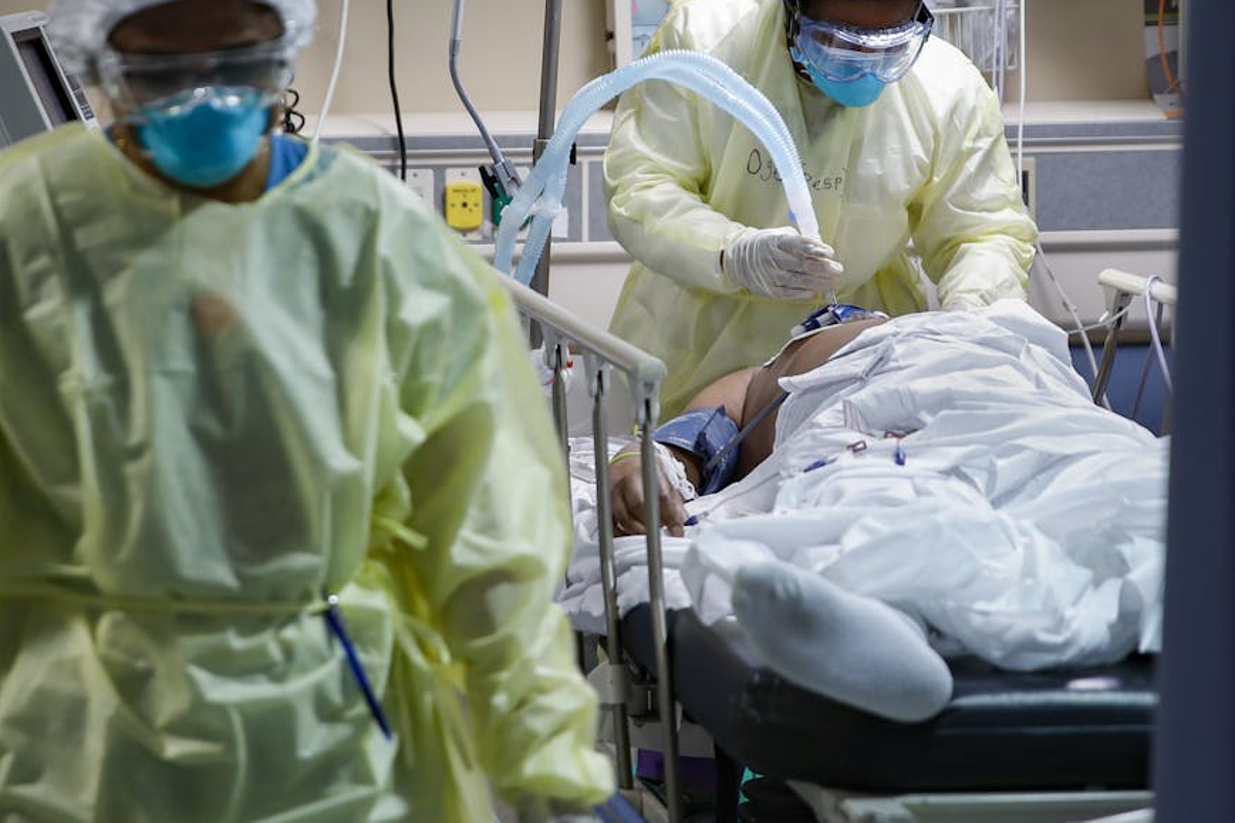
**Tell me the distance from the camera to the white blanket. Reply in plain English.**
About 3.51 m from the camera.

